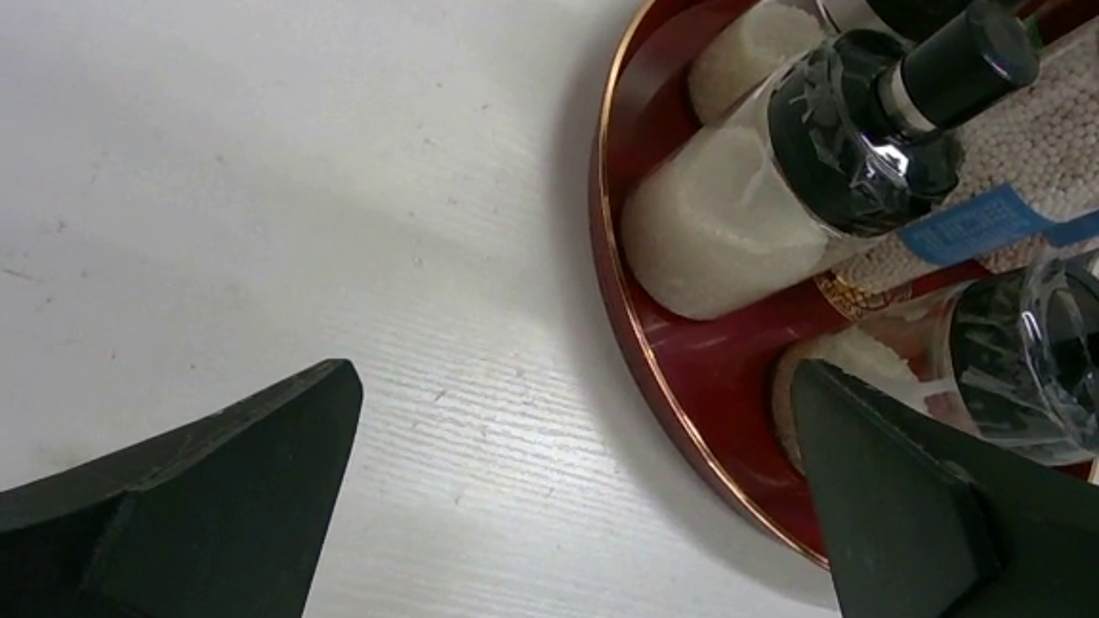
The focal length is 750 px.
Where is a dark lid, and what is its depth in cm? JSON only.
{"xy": [977, 60], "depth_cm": 17.7}
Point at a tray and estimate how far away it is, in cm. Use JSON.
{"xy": [701, 374], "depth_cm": 28.4}
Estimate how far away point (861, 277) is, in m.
0.328
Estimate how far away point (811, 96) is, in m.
0.200
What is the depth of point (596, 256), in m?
0.276
